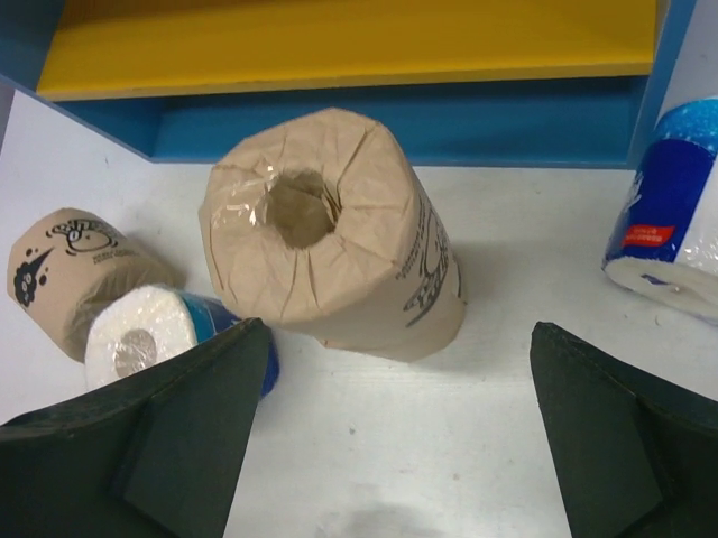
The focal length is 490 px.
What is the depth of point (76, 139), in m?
0.604
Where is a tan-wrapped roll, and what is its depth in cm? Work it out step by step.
Position in the image: (79, 263)
Endpoints: (35, 320), (122, 237)
Apparent size = √((122 − 35)² + (320 − 237)²) = 120 px
Real size ≈ 10.3 cm
Depth = focal length × real size / apparent size = 490 × 10.3 / 120 = 42.1 cm
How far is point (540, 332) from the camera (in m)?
0.142
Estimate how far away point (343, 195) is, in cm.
21.0
